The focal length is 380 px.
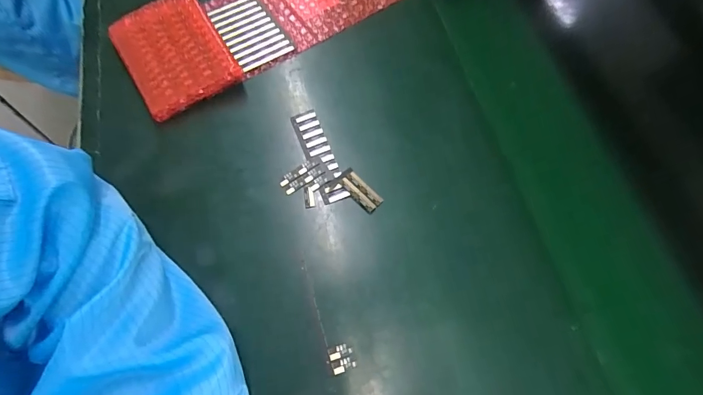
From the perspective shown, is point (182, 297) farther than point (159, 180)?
No

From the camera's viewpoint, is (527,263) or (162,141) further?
(162,141)

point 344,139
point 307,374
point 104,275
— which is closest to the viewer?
point 104,275

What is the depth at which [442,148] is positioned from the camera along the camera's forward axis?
354 millimetres

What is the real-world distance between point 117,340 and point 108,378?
0.023m

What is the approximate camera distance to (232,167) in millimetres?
351

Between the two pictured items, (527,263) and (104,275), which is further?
(527,263)

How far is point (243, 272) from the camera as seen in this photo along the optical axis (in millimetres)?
320

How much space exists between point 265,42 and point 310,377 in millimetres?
332

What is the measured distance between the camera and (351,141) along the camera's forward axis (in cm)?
36.3

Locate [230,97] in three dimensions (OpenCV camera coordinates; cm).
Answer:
(-12.4, -10.3, 39.4)

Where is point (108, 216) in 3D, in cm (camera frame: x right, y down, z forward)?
(-16.7, 1.3, 26.9)

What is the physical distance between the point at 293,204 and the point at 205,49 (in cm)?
18.0

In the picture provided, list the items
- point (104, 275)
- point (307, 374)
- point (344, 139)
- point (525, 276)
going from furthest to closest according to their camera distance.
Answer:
point (344, 139)
point (525, 276)
point (307, 374)
point (104, 275)

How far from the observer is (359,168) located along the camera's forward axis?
0.352m

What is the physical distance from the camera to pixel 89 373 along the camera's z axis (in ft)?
0.736

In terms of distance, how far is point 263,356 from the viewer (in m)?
0.296

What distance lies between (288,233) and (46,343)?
0.561 ft

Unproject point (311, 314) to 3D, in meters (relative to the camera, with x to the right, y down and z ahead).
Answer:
(-0.031, 0.093, 0.307)

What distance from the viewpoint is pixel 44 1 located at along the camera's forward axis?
0.596 metres

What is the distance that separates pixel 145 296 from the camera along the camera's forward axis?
26.3 centimetres

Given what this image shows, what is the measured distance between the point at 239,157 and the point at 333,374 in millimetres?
202

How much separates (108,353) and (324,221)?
0.571ft
